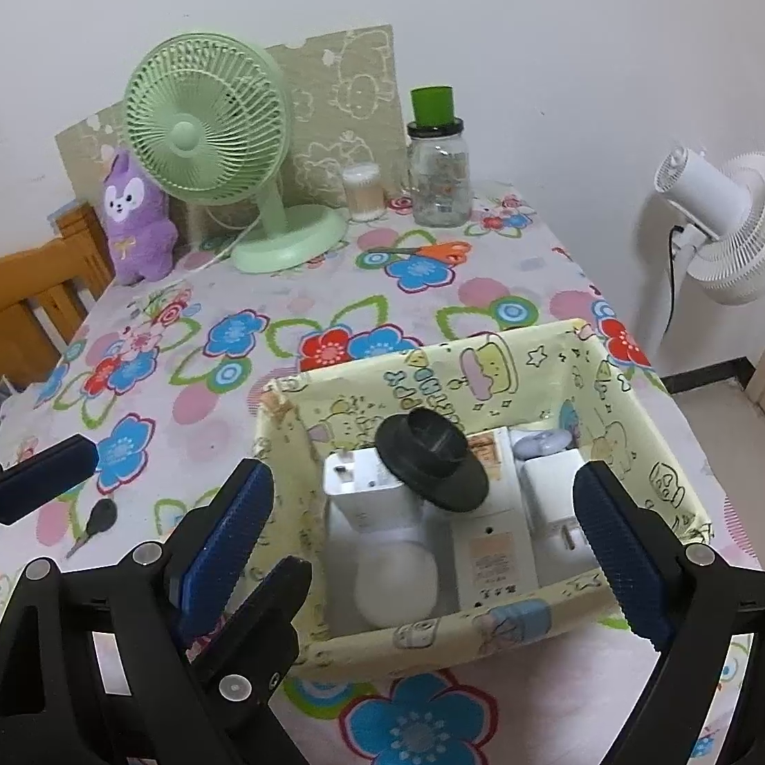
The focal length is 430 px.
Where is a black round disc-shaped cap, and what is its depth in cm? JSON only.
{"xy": [419, 446], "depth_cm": 21.6}
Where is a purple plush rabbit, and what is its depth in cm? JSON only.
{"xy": [139, 227], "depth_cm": 51.7}
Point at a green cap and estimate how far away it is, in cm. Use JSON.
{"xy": [431, 103], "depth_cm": 45.0}
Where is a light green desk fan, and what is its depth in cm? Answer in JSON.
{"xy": [208, 99], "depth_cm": 33.3}
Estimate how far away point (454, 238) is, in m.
0.529
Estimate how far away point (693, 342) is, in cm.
104.8
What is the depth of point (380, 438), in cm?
22.9
